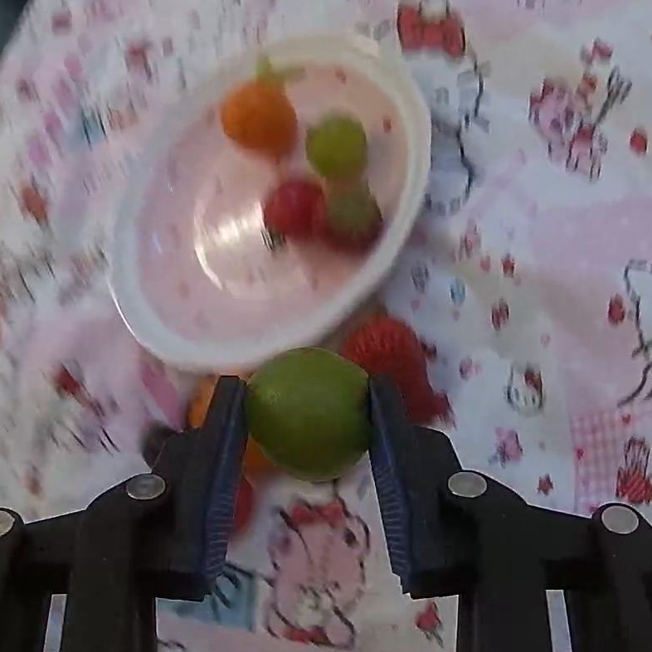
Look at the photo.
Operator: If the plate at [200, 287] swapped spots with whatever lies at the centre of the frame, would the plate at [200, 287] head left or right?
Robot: right
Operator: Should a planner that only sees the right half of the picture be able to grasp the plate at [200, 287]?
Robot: no
